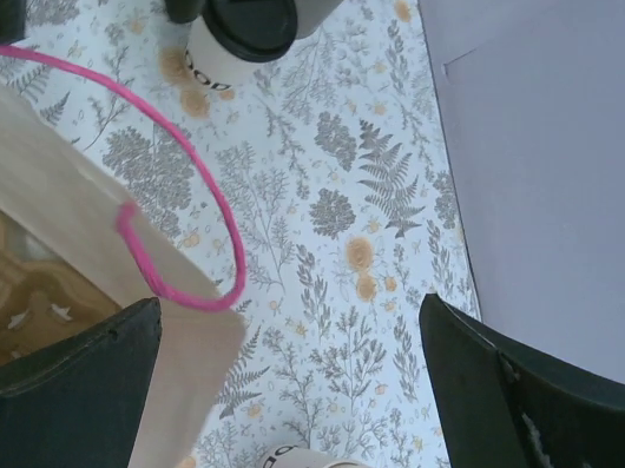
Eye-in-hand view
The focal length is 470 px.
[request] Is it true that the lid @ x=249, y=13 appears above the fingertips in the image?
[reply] Yes.
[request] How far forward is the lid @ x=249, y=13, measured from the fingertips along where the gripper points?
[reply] ~31.7 cm.
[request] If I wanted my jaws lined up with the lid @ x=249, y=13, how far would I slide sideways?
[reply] Left by 3.8 cm.
